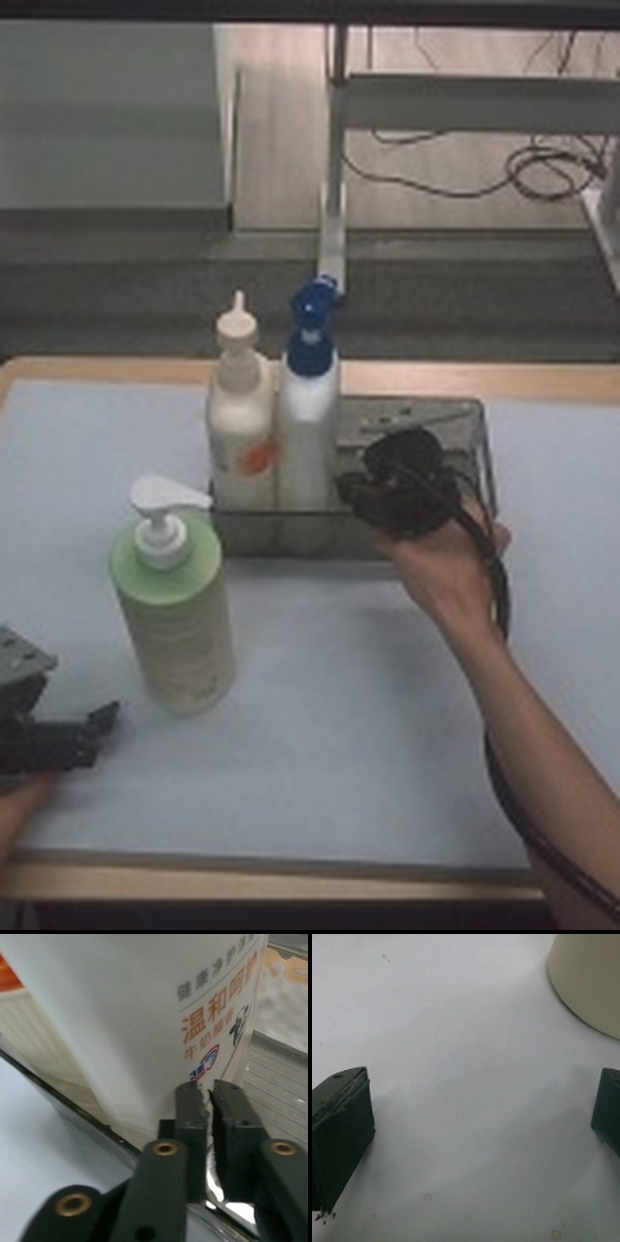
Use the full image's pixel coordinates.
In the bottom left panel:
The camera is separated from the point at (58,1062) by 13.2 cm.
The camera is separated from the point at (298,1061) by 20.5 cm.
The camera is separated from the point at (302,1109) by 18.4 cm.
The camera is separated from the thin tray wall at (58,1093) by 13.2 cm.
The camera is separated from the point at (275,1134) by 17.8 cm.
The camera is separated from the point at (121,1170) by 18.4 cm.
The z-distance from the camera to the point at (48,1134) is 20.8 cm.
distance from the thin tray wall at (58,1093) to the point at (48,1134) is roughly 8.9 cm
